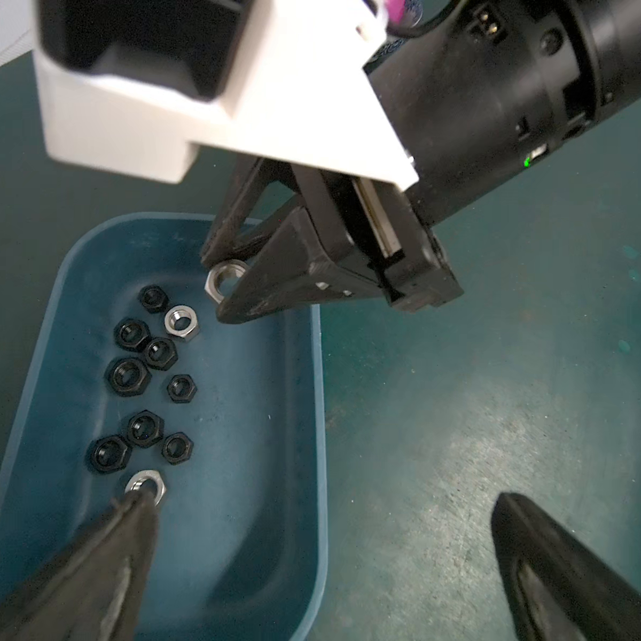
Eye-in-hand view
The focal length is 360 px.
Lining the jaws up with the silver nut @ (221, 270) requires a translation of 5 cm left and 2 cm up.
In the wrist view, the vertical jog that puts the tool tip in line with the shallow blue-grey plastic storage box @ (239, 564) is 15 cm down.
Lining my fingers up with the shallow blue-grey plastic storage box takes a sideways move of 5 cm left.
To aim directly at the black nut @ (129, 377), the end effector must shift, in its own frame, down.
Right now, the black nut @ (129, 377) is 22 cm from the gripper tips.
